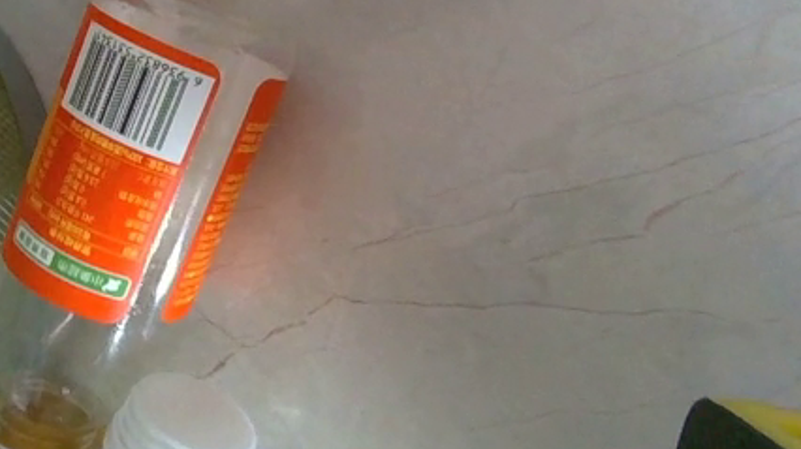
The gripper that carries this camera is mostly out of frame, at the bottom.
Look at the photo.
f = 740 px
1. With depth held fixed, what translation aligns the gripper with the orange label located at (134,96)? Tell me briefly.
The move is 4.3 cm left and 0.6 cm up.
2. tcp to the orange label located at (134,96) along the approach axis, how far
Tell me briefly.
10.5 cm or so.
